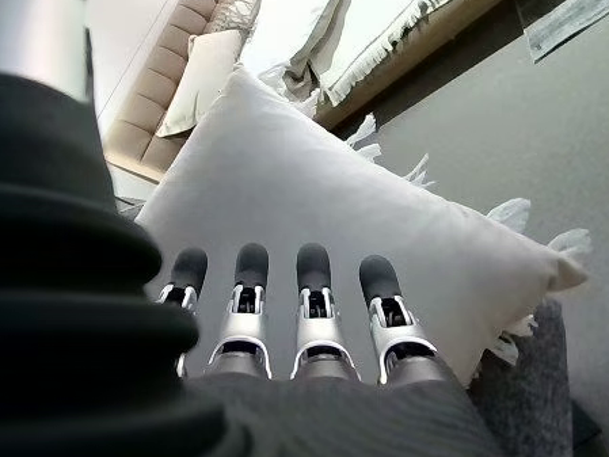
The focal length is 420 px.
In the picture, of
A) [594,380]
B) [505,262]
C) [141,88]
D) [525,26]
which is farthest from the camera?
[141,88]

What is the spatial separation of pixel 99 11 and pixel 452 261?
2383mm

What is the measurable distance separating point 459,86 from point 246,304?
3.935ft

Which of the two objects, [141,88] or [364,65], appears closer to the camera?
[364,65]

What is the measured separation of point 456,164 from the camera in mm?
1078

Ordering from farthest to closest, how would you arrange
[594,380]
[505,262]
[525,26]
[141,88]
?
[141,88]
[525,26]
[594,380]
[505,262]

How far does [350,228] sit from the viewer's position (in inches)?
15.57

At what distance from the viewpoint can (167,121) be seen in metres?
2.093

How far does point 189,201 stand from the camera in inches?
16.77

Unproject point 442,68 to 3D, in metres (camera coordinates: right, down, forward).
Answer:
(0.407, -0.475, 1.237)

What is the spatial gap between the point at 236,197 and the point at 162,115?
1967 mm

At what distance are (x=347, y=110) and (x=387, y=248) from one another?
1.076 m

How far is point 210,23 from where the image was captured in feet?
7.759

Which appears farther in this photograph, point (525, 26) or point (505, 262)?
point (525, 26)

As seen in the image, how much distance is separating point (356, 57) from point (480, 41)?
330 millimetres

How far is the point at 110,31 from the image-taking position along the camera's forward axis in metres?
2.093

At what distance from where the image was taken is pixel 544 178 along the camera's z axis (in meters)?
0.868

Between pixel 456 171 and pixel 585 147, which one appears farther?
pixel 456 171

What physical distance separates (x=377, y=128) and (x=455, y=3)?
510mm

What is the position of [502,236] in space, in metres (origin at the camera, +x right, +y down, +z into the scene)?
(0.171, 0.005, 0.391)

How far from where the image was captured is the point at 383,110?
1.429 metres

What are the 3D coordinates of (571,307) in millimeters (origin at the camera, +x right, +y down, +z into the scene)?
(429, 121, 757)

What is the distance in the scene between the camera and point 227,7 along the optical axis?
7.443ft
